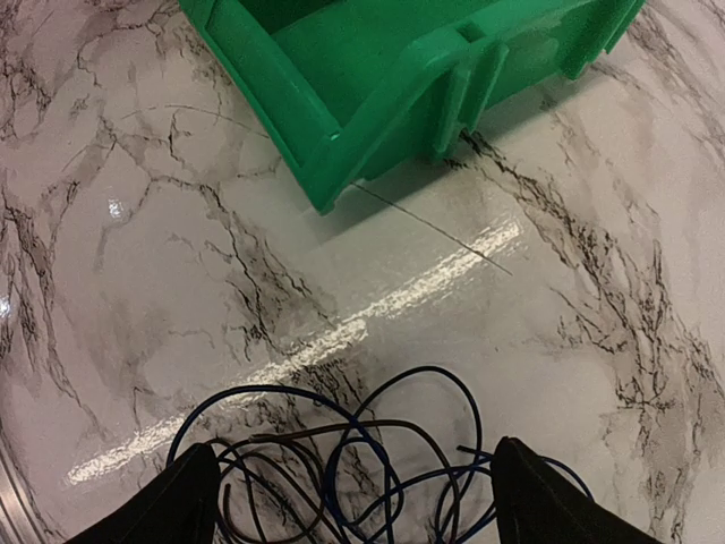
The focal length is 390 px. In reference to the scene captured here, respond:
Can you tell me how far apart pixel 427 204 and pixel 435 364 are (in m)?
0.06

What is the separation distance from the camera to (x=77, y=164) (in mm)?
179

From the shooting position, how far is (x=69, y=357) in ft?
0.53

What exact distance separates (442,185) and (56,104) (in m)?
0.25

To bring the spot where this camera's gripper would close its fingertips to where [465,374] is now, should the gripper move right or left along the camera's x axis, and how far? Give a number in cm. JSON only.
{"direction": "right", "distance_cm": 4.2}

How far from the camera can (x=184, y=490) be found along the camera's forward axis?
0.07 m

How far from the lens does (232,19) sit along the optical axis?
0.432 ft

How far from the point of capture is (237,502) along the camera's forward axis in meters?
0.14

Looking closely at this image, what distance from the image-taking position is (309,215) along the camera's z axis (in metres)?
0.16

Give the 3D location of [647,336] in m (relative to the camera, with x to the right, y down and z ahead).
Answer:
(0.132, 0.030, 0.139)

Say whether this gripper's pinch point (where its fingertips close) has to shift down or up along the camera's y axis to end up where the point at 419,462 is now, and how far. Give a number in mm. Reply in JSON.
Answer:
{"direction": "down", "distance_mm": 25}

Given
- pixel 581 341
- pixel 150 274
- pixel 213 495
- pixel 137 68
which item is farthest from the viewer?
pixel 137 68

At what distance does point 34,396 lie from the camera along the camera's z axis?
15.8cm

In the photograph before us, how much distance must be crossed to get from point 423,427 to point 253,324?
0.261 ft

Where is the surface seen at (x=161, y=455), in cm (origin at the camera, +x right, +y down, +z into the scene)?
(-8.7, 8.4, 14.9)

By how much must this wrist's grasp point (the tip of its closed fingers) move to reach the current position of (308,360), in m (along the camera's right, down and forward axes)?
(-0.019, -0.016, 0.057)

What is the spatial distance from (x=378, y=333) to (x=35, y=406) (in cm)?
19.3

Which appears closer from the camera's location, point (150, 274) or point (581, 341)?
point (581, 341)

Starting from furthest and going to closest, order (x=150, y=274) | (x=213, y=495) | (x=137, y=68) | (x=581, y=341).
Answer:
(x=137, y=68) → (x=150, y=274) → (x=581, y=341) → (x=213, y=495)

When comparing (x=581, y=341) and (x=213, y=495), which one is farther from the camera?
(x=581, y=341)

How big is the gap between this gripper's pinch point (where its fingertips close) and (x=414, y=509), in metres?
0.07

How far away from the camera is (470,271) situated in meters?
0.15

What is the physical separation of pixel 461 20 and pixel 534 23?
0.079ft

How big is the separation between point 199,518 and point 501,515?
3.06 inches

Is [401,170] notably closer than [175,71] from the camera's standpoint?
Yes

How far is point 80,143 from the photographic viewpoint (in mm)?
181

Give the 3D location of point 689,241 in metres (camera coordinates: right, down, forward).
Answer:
(0.167, -0.013, 0.144)
